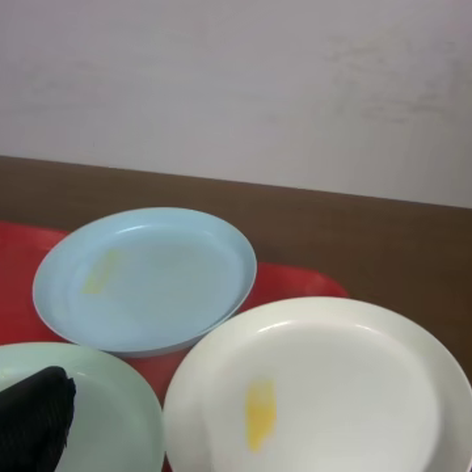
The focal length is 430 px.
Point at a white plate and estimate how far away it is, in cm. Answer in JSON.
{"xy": [319, 387], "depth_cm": 28.6}
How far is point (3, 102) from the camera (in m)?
0.620
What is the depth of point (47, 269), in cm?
36.5
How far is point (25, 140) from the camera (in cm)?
64.6
